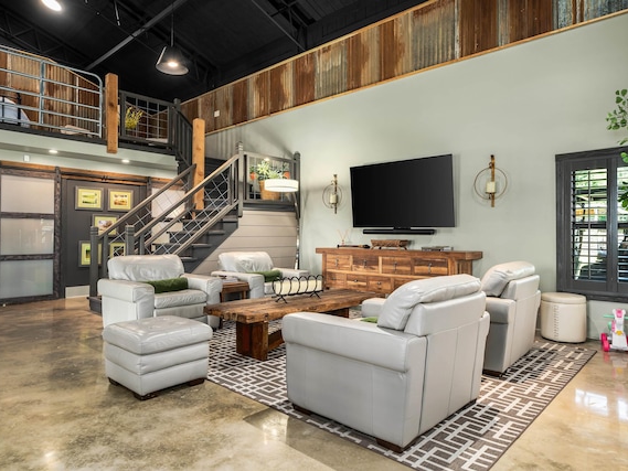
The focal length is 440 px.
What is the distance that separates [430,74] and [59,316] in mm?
6078

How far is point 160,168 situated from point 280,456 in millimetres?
7654

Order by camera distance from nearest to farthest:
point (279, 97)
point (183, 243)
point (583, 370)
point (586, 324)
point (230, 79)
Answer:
point (583, 370)
point (586, 324)
point (183, 243)
point (279, 97)
point (230, 79)

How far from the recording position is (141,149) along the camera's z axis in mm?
7936

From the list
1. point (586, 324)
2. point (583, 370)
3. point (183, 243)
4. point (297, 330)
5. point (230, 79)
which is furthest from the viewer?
point (230, 79)

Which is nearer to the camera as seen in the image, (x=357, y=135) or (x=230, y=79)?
(x=357, y=135)

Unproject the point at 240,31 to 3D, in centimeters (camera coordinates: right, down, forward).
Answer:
(-144, -398, 854)

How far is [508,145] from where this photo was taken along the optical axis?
5225 millimetres

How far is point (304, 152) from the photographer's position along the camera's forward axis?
25.3ft

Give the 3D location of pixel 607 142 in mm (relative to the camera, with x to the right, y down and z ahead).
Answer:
(3069, -969, 4508)

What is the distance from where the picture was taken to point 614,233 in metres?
4.45

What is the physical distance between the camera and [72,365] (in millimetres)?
3777

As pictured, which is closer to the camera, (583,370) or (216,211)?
(583,370)

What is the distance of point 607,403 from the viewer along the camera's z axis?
2.89 meters

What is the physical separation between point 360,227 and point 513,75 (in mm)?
2941

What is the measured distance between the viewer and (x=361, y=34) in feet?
21.9

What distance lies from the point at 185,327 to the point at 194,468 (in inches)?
49.6

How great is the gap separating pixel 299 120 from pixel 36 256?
5000 mm

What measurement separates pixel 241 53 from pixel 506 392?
26.9 feet

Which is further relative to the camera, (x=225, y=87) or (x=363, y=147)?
(x=225, y=87)

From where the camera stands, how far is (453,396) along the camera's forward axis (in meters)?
2.55

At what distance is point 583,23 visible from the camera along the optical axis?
4617 mm

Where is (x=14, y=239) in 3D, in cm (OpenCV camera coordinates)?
(-486, 7, 720)
